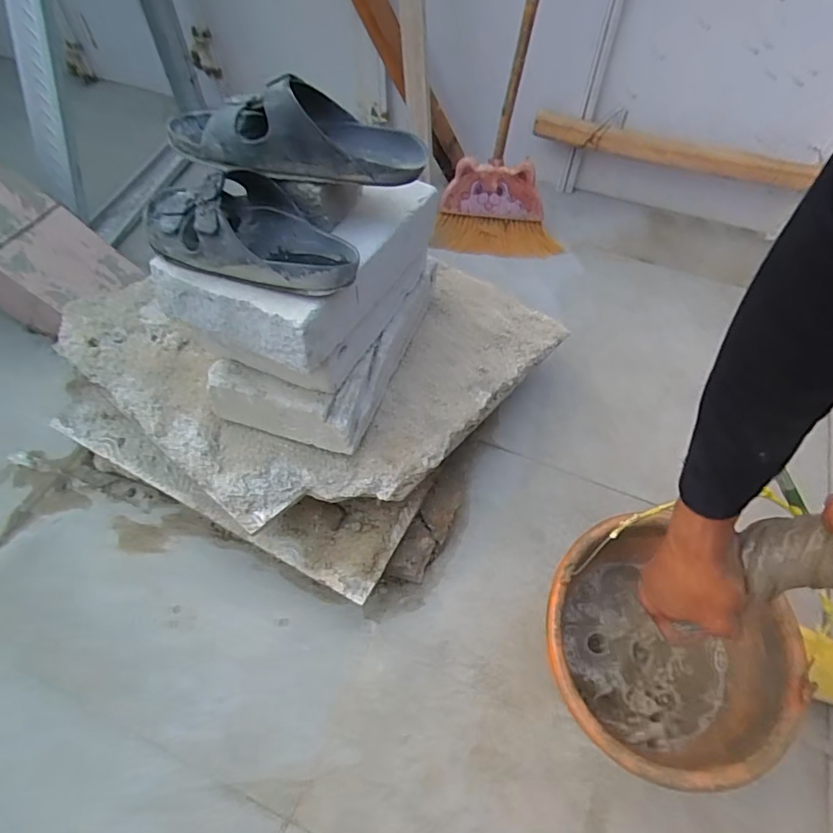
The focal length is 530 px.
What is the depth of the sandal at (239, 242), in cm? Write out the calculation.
Edge pixels: (146, 207), (360, 256)
Real size ≈ 21.9 cm
Size in pixels = √((360 - 146)² + (256 - 207)²) = 220 px
Depth = focal length · real size / size in pixels = 530 · 21.9 / 220 = 52.8 cm
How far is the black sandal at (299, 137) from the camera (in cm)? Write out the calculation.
Edge pixels: (171, 119), (422, 173)
Real size ≈ 25.9 cm
Size in pixels = √((422 - 171)² + (173 - 119)²) = 257 px
Depth = focal length · real size / size in pixels = 530 · 25.9 / 257 = 53.4 cm
